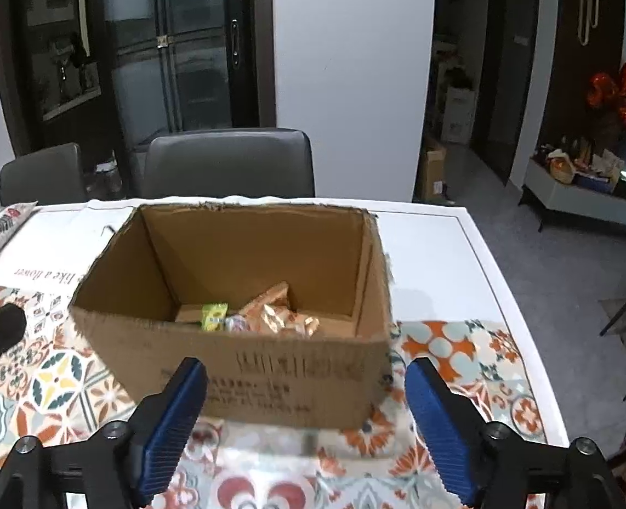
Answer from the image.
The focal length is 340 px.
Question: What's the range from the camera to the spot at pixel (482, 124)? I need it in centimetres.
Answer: That's 284.3 cm.

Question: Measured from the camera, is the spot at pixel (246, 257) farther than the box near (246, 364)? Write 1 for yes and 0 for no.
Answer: 1

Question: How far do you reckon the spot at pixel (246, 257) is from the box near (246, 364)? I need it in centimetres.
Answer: Estimated: 14.9 cm.

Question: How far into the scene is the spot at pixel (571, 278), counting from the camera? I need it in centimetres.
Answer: Depth: 151.1 cm.

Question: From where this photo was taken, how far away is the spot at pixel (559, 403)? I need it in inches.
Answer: About 36.9 in.

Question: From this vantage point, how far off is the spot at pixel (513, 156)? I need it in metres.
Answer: I'd estimate 2.288 m.

